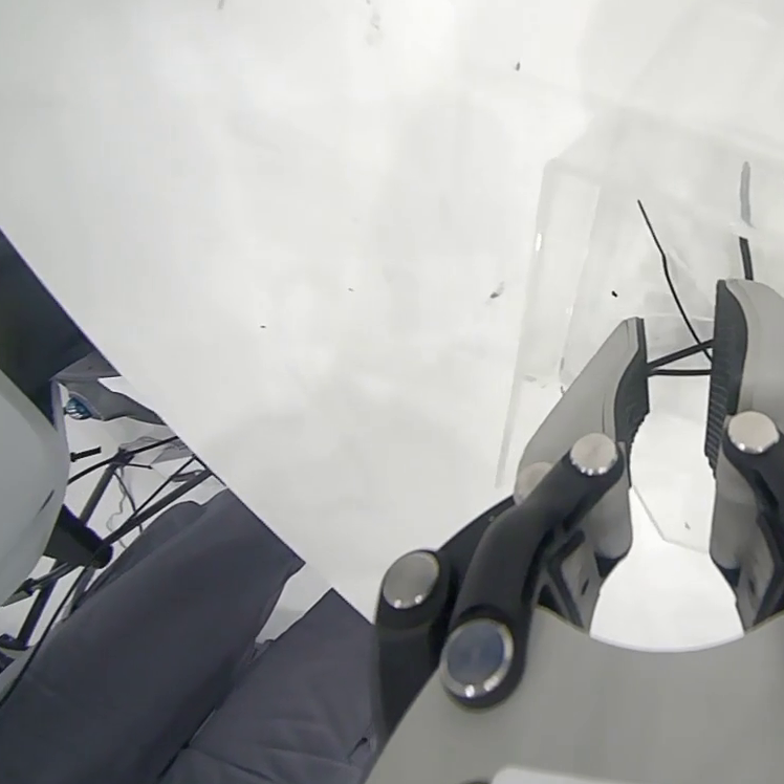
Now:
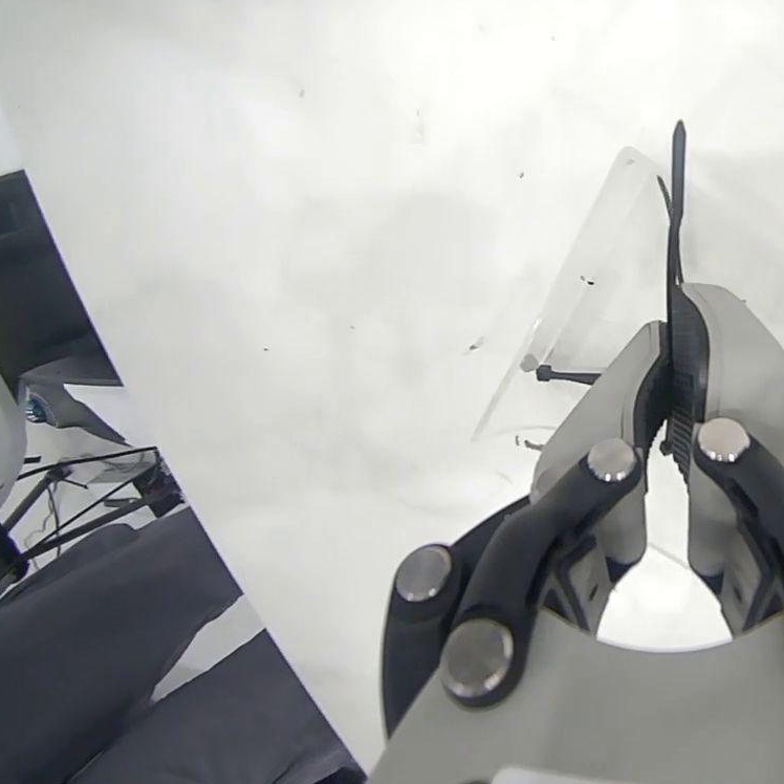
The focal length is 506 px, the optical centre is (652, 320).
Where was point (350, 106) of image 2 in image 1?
[284, 10]
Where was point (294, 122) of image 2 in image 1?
[223, 46]
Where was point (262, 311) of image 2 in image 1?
[249, 284]
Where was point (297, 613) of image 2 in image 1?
[365, 575]
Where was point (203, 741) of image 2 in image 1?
[307, 683]
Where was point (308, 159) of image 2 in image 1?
[251, 92]
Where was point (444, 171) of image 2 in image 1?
[416, 77]
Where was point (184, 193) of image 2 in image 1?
[128, 161]
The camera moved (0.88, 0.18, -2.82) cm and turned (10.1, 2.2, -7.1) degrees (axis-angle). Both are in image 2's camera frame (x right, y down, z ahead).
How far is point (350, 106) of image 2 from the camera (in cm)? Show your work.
In image 1: (284, 10)
Lens distortion: too large to triangulate
Estimated depth: about 14.9 cm
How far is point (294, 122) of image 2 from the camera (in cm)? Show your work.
In image 1: (223, 46)
Lens distortion: too large to triangulate
Estimated depth: about 15.4 cm
